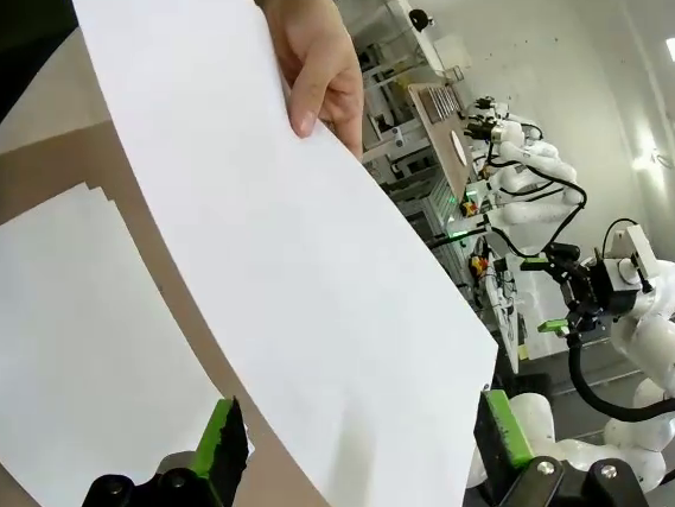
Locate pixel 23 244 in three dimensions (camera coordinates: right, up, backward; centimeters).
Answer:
(-25.0, 1.2, -27.7)

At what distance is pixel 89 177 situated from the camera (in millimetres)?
353

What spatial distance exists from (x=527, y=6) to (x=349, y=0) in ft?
7.227

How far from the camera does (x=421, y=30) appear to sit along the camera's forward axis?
2823 millimetres

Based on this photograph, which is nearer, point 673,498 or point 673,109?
point 673,498

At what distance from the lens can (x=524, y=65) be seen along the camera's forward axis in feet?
13.770

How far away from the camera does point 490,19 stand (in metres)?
4.119

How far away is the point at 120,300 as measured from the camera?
1.135 ft

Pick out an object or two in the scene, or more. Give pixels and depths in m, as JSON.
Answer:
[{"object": "held sheet", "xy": [57, 357], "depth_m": 0.277}]

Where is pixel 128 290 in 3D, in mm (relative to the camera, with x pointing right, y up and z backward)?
(-190, -31, -357)

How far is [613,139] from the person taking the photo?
4064 millimetres

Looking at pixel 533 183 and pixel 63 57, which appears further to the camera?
pixel 533 183

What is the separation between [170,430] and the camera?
343mm

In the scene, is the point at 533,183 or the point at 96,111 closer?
the point at 96,111

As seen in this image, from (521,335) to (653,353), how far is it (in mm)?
1732

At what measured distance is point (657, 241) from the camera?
3.989m

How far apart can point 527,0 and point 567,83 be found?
1.043 meters

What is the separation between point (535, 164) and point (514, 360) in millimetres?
1047
